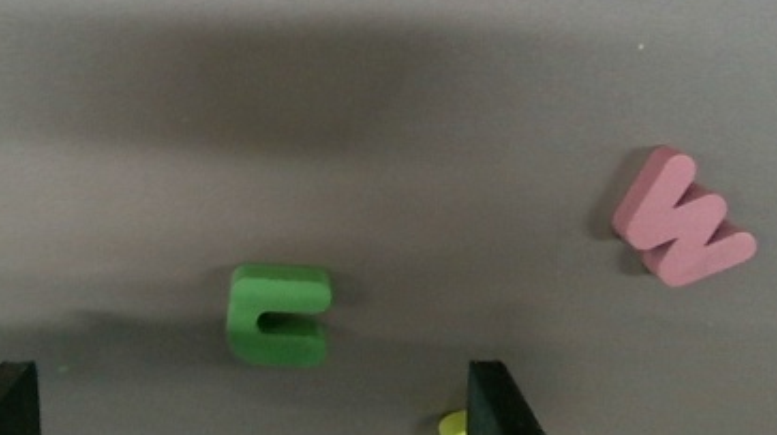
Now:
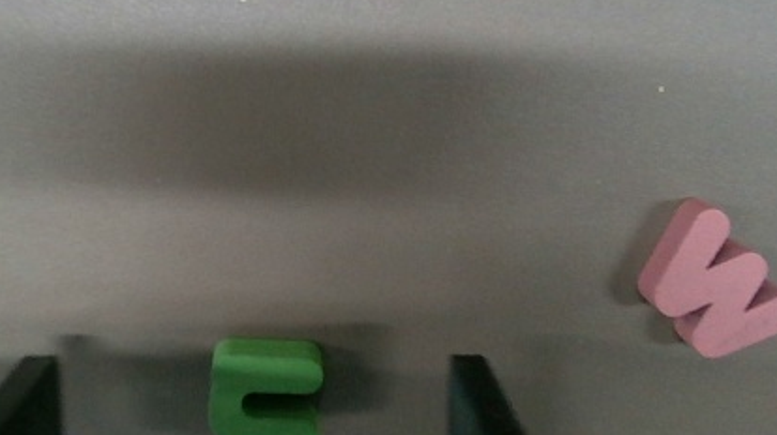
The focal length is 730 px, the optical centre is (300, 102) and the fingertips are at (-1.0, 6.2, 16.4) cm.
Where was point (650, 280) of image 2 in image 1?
[623, 218]
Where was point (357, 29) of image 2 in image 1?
out of view
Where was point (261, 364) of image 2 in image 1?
[275, 287]
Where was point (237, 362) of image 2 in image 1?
[253, 285]
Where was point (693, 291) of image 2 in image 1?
[661, 228]
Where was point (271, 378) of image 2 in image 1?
[284, 300]
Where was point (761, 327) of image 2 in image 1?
[718, 260]
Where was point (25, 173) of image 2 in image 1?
[35, 132]
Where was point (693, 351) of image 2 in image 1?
[659, 281]
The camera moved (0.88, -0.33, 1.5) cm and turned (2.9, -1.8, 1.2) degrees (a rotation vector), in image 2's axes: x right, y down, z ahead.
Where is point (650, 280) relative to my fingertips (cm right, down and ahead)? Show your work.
In image 1: (623, 218)
Lens distortion: small
With the camera's turn undone = (623, 218) rotated by (-2.9, 1.8, -1.2) degrees = (657, 251)
Shift in y = 251 - 280 = -29 px
Pixels from centre = 251 - 102 = 149 px
Depth = (focal length * move down - pixels from centre * move ahead) / shift = (730 * (-0.33) - 149 * 1.5) / (-29) = (-240.9 - 223.5) / (-29) = -464.4 / (-29) = 16.0 cm
Right of the camera = (x - centre x) * depth / focal length = (650 - 300) * 16.0 / 730 = 7.7 cm
Down from the camera = (y - centre y) * depth / focal length = (280 - 102) * 16.0 / 730 = 3.9 cm
Offset = (right, down, depth) - fingertips = (7.7, 3.9, 16.0) - (-1.0, 6.2, 16.4) = (8.7, -2.3, -0.4) cm
Between the fingers? no
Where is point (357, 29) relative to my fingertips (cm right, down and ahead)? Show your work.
In image 1: out of view, so can't triangulate
Depth by eye: about 14.9 cm
Right of the camera = (x - centre x) * depth / focal length = (357 - 300) * 14.9 / 730 = 1.2 cm
Down from the camera = (y - centre y) * depth / focal length = (29 - 102) * 14.9 / 730 = -1.5 cm
Offset = (right, down, depth) - fingertips = (1.2, -1.5, 14.9) - (-1.0, 6.2, 16.4) = (2.2, -7.7, -1.5) cm
Between the fingers? no
